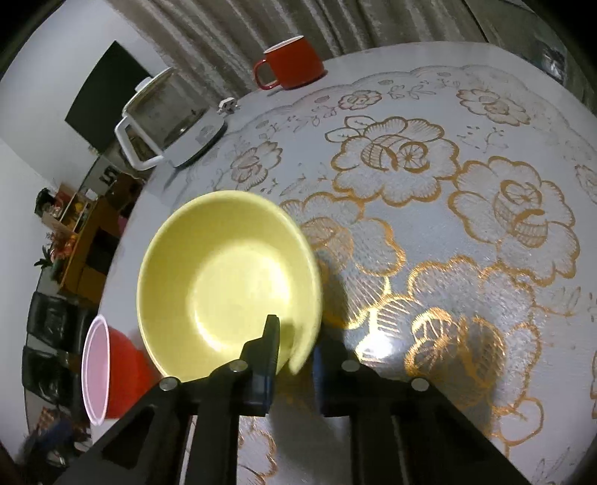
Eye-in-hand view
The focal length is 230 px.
1. Estimate depth: the surface at [279, 230].
roughly 113 millimetres
2. Locate a white kettle and estimate the distance from the camera (mm).
[168, 119], 296 millimetres
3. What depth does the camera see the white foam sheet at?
not in the image
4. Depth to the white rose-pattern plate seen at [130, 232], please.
not found
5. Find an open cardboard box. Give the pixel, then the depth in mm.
can't see any open cardboard box
6. Find a yellow bowl and give the pixel.
[224, 280]
7. How far is the surface at [339, 272] from me, looking through this camera?
roughly 138 millimetres
8. Give a pixel on a red mug, and its distance along the optical axis in mm.
[291, 67], 281 millimetres
